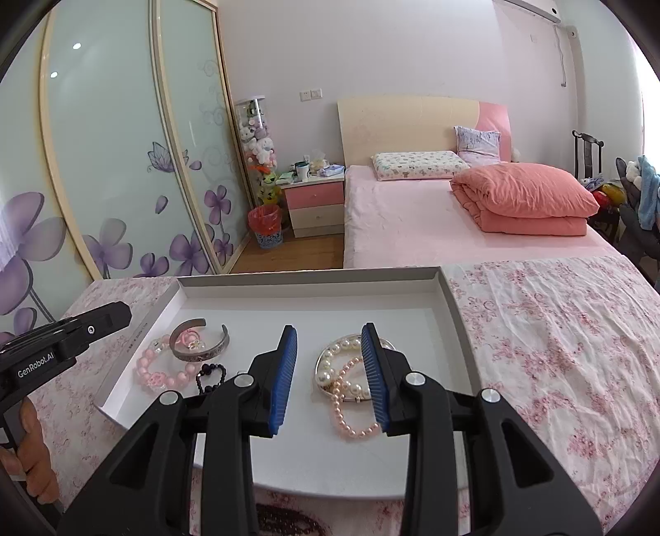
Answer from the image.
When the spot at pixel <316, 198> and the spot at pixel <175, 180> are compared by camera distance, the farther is the spot at pixel <316, 198>.
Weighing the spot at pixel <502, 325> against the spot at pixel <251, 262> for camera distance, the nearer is the spot at pixel <502, 325>.
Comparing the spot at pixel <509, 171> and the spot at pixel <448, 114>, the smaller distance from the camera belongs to the spot at pixel <509, 171>.
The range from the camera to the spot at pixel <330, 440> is 15 cm.
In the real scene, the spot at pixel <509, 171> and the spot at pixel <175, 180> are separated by 172 cm, point to point.
